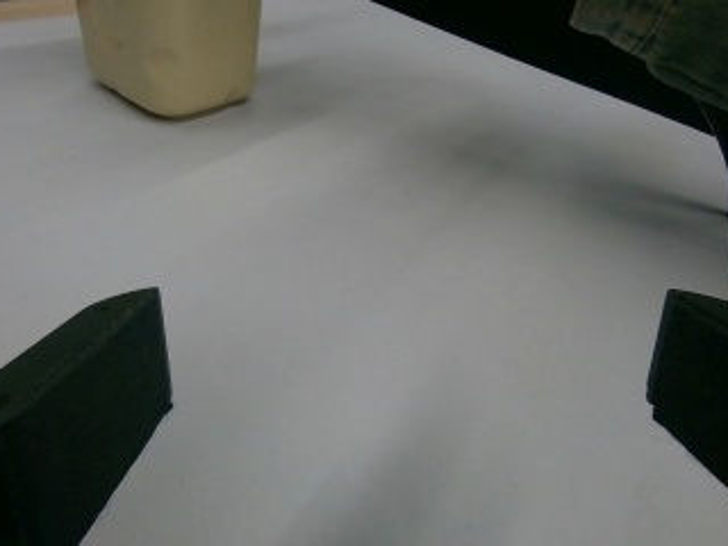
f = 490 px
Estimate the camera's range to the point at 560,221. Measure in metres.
0.309
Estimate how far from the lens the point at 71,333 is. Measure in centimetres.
7.3
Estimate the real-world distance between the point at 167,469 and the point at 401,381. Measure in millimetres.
87
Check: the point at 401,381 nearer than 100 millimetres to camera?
No.
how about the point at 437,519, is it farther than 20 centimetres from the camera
No.
